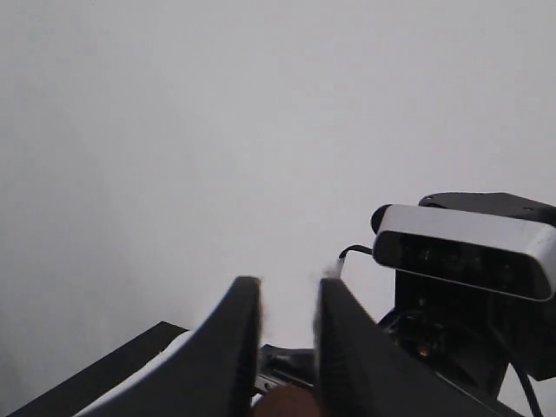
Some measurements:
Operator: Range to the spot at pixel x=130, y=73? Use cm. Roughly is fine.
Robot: 76 centimetres
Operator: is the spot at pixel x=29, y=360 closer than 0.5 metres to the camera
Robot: no
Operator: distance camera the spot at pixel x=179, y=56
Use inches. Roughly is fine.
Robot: 28 inches
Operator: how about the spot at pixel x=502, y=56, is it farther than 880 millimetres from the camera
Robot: no
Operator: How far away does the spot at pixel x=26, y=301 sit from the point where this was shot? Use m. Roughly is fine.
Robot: 1.01 metres
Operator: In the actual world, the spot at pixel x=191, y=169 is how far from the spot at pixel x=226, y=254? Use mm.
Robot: 165 millimetres
